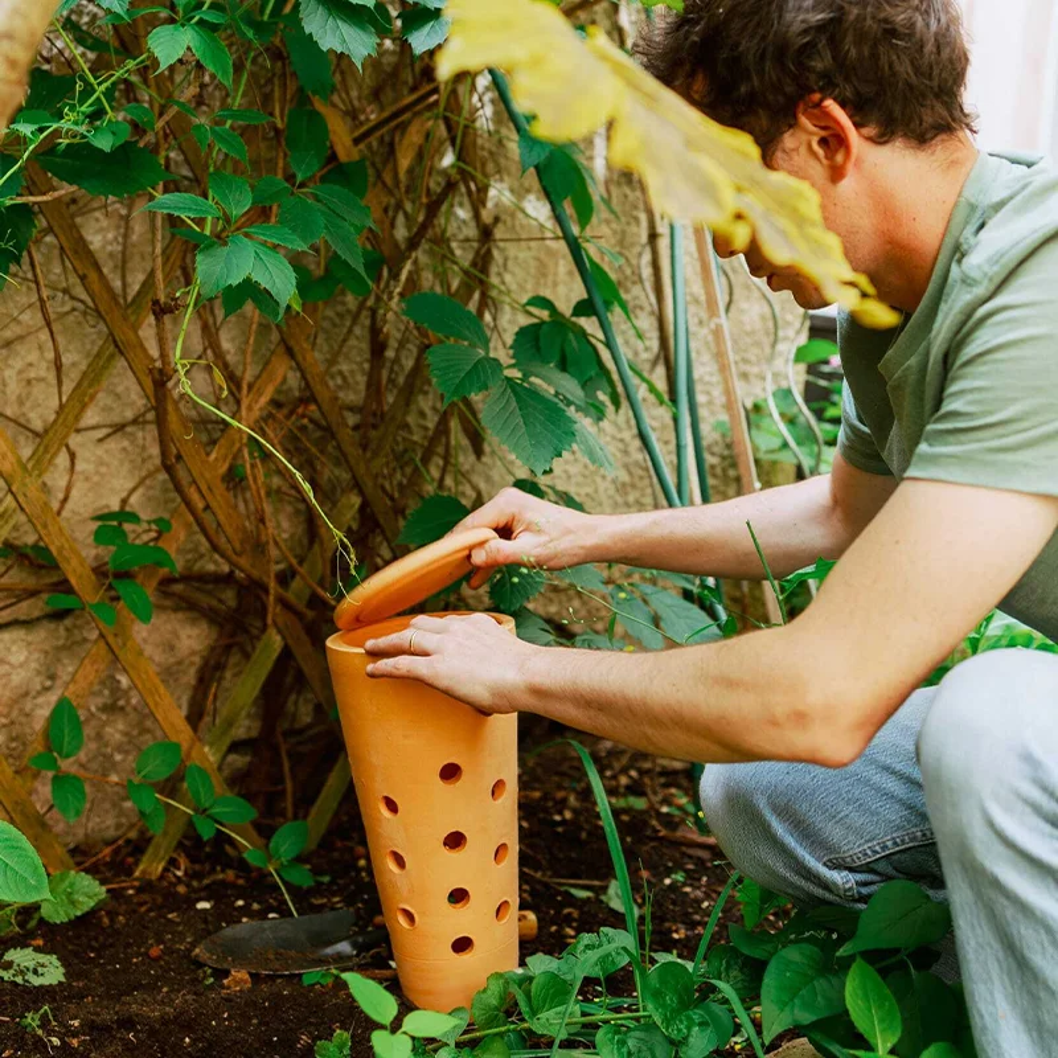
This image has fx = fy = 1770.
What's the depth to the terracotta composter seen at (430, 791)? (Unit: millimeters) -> 1463 mm.
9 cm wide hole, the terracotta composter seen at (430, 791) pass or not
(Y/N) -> N.
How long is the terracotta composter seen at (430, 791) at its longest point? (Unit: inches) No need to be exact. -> 15 in.
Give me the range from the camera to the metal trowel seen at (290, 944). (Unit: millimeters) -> 1635 mm.
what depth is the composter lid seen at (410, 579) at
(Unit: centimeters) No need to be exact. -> 146 cm.
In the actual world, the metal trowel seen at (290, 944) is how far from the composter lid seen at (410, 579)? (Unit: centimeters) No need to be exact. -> 40 cm.
